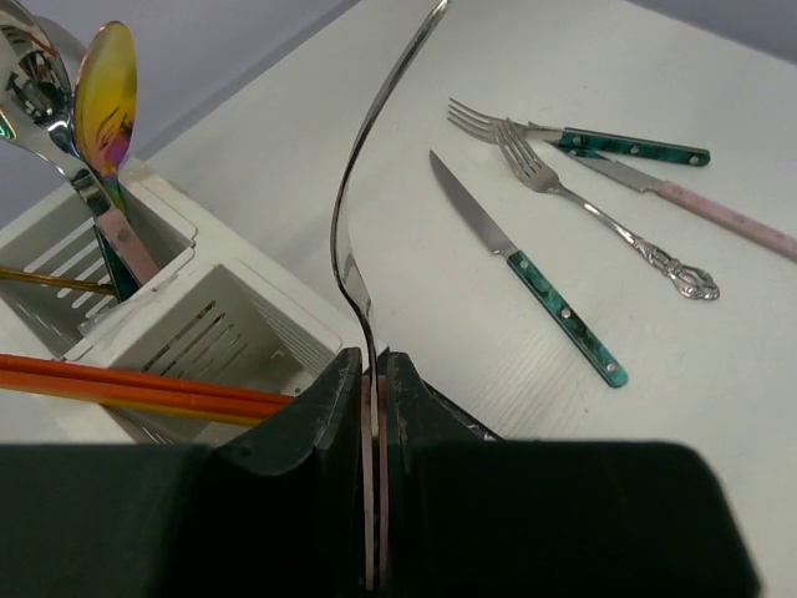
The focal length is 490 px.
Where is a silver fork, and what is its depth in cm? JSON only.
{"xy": [693, 280], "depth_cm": 33.7}
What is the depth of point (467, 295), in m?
0.344
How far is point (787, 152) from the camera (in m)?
0.383
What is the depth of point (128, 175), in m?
0.243
